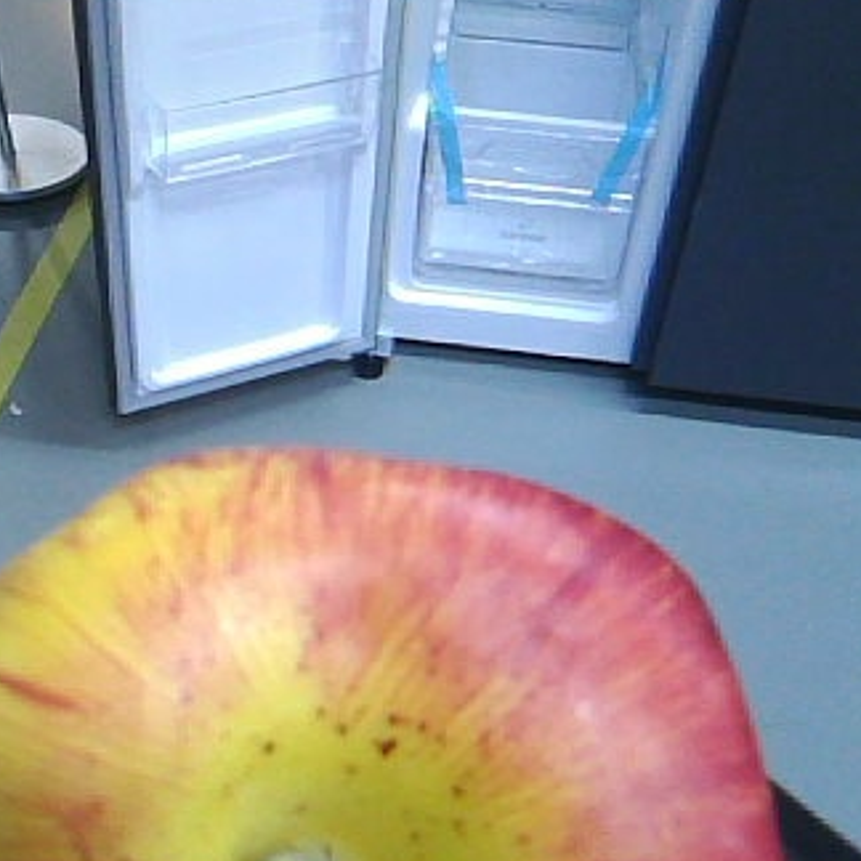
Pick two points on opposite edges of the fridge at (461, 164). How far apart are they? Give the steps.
True size ≈ 74.8 cm
Edges: (96, 164), (681, 164)
Apparent size = 681 - 96 = 585 px
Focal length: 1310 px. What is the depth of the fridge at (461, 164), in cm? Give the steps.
Distance = focal length * true size / apparent size = 1310 * 74.8 / 585 = 167.5 cm
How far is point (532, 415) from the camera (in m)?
1.840
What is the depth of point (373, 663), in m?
0.093
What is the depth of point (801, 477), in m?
1.761
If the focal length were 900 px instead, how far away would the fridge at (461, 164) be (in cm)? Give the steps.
Distance = focal length * true size / apparent size = 900 * 74.8 / 585 = 115.1 cm
